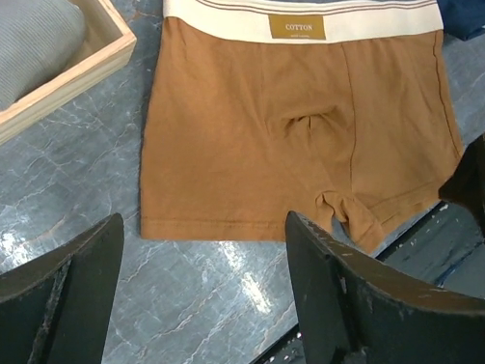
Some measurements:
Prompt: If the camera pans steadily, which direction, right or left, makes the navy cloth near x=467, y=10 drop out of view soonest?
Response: left

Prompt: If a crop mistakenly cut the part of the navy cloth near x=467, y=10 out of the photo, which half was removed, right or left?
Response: right

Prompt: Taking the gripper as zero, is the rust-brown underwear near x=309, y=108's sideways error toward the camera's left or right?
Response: right

